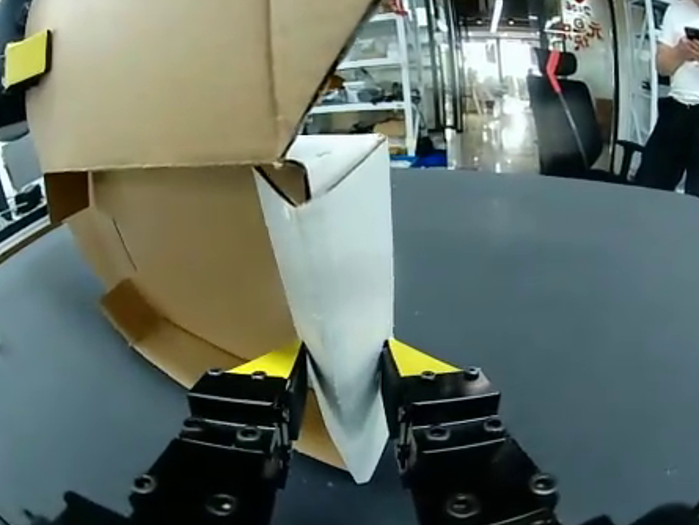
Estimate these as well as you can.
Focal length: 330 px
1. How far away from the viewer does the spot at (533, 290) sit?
0.22 m.
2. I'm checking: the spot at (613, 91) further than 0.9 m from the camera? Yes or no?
Yes.
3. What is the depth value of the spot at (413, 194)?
0.42 m.
